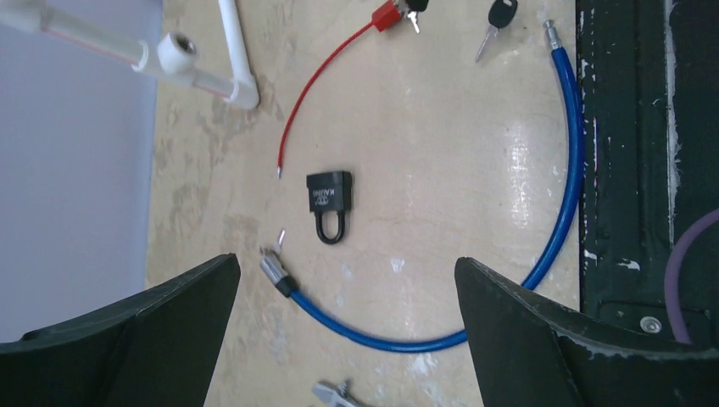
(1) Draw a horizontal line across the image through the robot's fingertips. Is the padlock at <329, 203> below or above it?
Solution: above
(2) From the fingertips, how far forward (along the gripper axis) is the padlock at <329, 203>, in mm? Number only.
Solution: 213
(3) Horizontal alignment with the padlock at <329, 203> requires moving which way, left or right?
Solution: left
